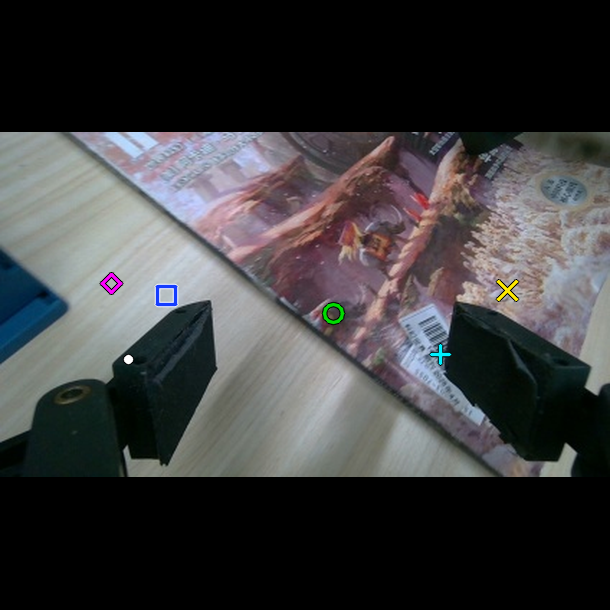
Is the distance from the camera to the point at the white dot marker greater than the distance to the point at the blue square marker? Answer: no
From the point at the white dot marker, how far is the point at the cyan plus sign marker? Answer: roughly 0.116 metres
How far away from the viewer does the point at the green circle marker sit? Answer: roughly 0.131 metres
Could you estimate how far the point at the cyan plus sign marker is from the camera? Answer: roughly 0.131 metres
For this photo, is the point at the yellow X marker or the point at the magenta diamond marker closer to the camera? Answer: the point at the magenta diamond marker
